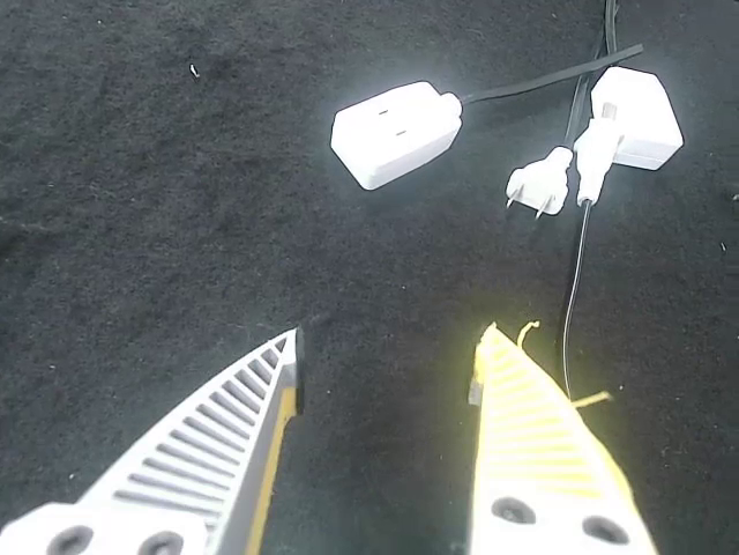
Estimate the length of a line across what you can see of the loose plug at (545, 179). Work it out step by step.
Physical size ≈ 2.4 cm
Edges: (515, 170), (568, 187)
Size in pixels = sqrt((568 - 515)^2 + (187 - 170)^2) = 56 px
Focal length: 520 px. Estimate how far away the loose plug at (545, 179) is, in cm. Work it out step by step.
Distance from the camera = focal length * physical size / size in pixels = 520 * 2.4 / 56 = 22.3 cm
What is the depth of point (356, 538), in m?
0.160
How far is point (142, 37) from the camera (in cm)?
23.3
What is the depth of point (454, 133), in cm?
22.4
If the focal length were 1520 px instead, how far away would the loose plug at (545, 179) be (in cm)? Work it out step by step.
Distance from the camera = focal length * physical size / size in pixels = 1520 * 2.4 / 56 = 65.1 cm
